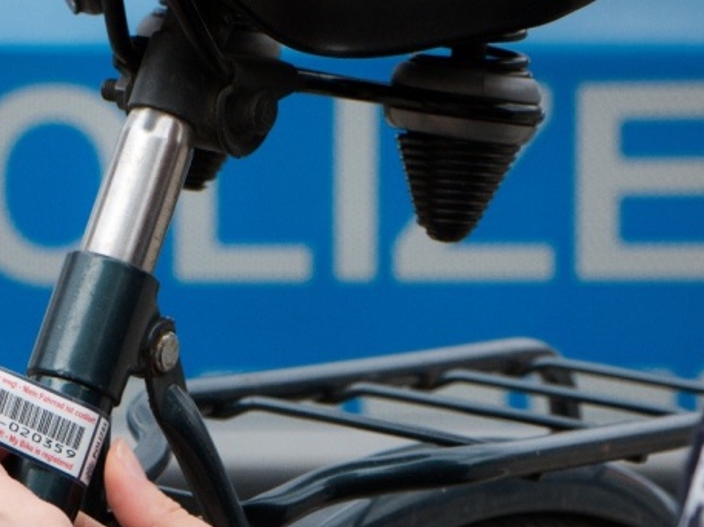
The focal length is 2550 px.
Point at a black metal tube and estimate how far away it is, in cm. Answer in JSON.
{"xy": [90, 353], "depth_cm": 124.0}
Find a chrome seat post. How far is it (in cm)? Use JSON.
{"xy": [140, 188], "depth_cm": 127.2}
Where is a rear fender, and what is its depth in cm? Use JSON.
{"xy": [445, 510], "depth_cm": 158.0}
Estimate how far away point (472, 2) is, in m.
1.304
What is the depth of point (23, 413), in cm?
120.9
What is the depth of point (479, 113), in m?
1.418
